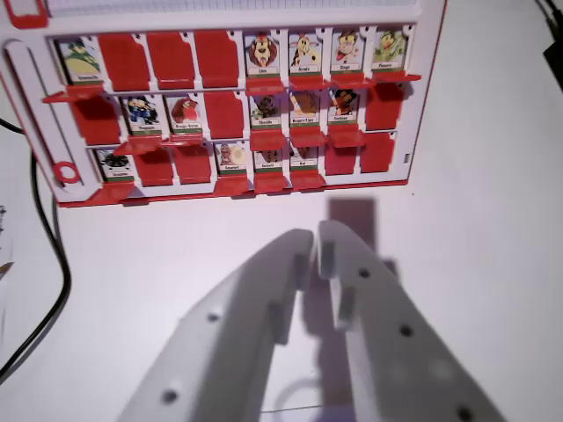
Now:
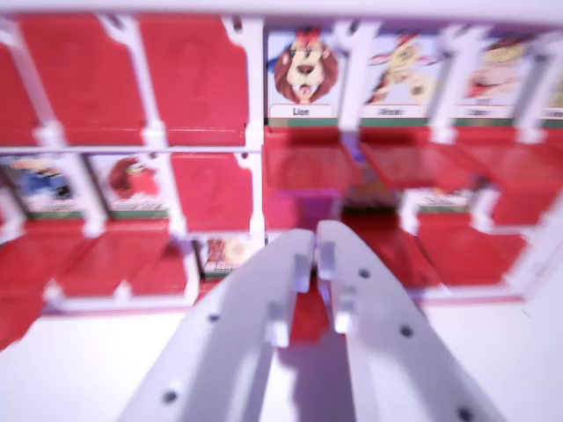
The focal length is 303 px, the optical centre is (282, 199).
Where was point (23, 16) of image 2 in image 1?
[147, 31]
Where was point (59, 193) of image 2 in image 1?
[147, 120]
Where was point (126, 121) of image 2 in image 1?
[186, 76]
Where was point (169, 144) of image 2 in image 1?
[204, 87]
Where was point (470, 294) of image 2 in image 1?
[371, 180]
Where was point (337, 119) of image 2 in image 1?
[279, 73]
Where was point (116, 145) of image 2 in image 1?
[180, 88]
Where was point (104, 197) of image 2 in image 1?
[170, 121]
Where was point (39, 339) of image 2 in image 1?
[124, 219]
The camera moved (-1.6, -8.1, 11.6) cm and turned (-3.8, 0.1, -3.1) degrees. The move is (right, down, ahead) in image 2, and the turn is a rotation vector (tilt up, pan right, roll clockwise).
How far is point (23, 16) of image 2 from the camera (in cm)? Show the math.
Match in image 1: (147, 31)
Lens distortion: small
Corrected for the turn = (147, 31) rotated by (3.8, -0.1, 3.1) degrees = (151, -4)
Parallax in x = 151 - 23 = 128 px
Pixels from centre = 151 - 282 = -131 px
Depth = (focal length * move right - pixels from centre * move ahead) / parallax = (303 * (-1.6) - (-131) * 11.6) / 128 = (-484.8 - (-1519.6)) / 128 = 1034.8 / 128 = 8.1 cm
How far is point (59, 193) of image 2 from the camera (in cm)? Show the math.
Match in image 1: (147, 120)
Lens distortion: small
Corrected for the turn = (147, 120) rotated by (3.8, -0.1, 3.1) degrees = (149, 91)
Parallax in y = 91 - 193 = -102 px
Pixels from centre = 91 - 199 = -108 px
Depth = (focal length * move down - pixels from centre * move ahead) / parallax = (303 * (-8.1) - (-108) * 11.6) / (-102) = (-2454.3 - (-1252.8)) / (-102) = -1201.5 / (-102) = 11.8 cm
